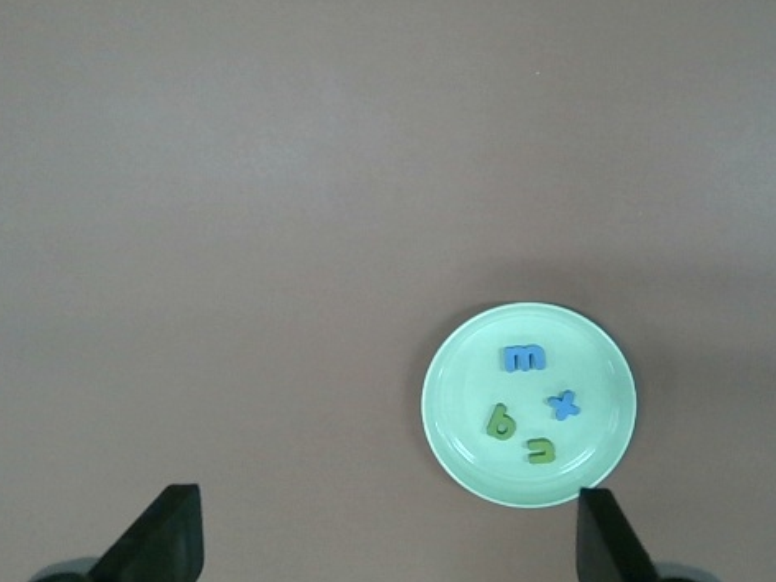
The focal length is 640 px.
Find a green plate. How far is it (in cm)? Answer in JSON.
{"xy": [528, 400], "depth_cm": 61.7}
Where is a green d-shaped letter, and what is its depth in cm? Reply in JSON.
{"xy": [502, 424], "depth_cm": 61.8}
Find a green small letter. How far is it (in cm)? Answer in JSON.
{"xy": [543, 449], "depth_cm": 61.7}
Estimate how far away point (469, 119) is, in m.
0.590
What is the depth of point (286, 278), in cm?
61.9
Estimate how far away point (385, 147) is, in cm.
59.7
